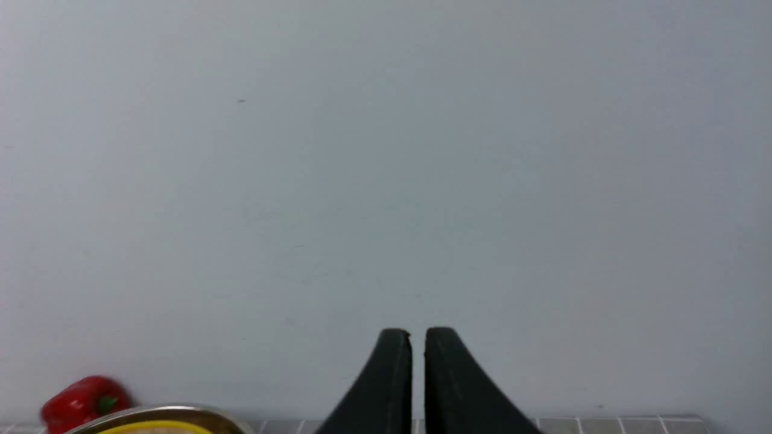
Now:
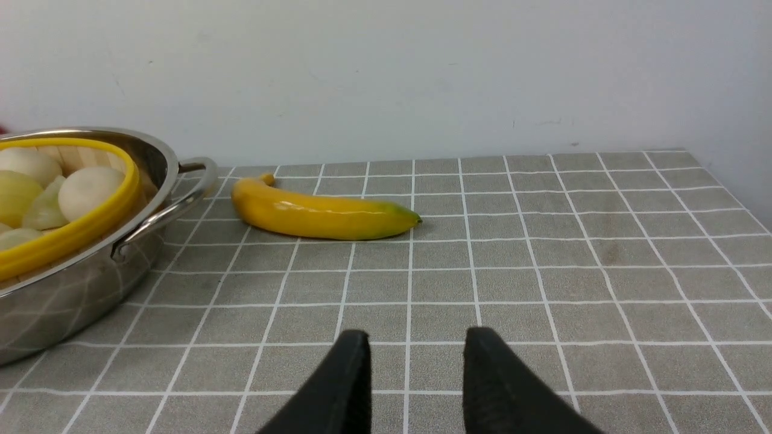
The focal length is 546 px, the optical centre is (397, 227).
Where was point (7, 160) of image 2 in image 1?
out of view
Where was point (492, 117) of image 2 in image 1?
[526, 385]
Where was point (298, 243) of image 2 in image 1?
out of view
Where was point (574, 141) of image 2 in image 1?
[598, 405]
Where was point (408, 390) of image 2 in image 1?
out of view
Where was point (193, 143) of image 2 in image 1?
[272, 395]
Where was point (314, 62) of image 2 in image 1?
hidden
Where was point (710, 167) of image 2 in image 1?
[722, 429]
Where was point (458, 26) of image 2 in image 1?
[495, 321]
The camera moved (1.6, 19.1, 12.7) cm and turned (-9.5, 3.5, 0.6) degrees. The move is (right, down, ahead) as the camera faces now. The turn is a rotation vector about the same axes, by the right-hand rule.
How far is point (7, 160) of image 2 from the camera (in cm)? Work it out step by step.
In image 1: out of view, so can't triangulate
Depth by eye ≈ 45.0 cm
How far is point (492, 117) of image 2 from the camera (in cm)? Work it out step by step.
In image 1: (526, 385)
Lens distortion: small
Without the rotation = (526, 385) rotated by (9.5, -3.5, -0.6) degrees = (489, 288)
Shift in y = 288 - 117 = 171 px
Pixels from centre = 288 - 227 = 61 px
Depth = (focal length × move down - pixels from centre × move ahead) / shift = (546 × 19.1 - 61 × 12.7) / 171 = (10428.6 - 774.7) / 171 = 9653.9 / 171 = 56.5 cm
